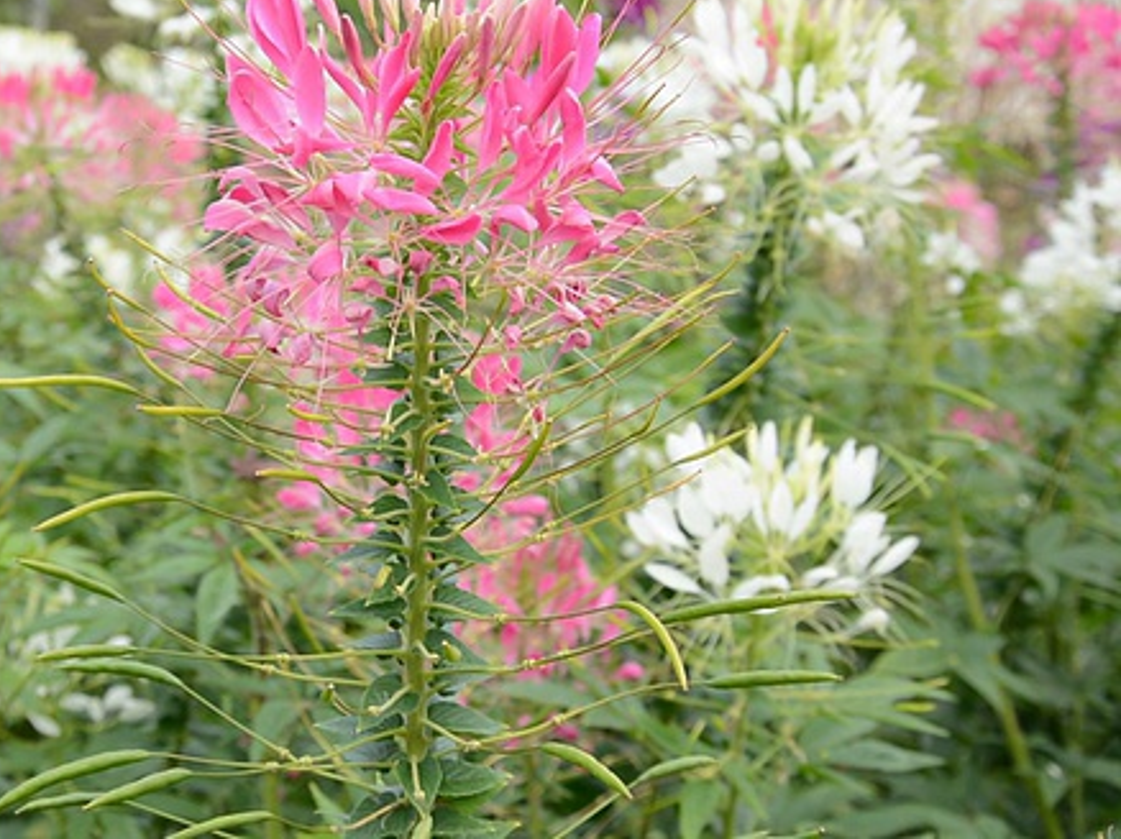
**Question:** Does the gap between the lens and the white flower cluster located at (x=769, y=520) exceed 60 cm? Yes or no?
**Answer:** yes

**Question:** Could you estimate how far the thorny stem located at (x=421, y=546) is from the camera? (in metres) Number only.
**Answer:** 0.699

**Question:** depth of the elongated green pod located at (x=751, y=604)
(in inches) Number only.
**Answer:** 25.1

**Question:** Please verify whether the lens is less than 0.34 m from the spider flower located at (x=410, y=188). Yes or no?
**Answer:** no

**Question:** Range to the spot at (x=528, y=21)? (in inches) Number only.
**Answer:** 25.8

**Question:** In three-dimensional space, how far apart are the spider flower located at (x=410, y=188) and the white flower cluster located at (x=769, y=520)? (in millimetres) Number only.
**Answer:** 327

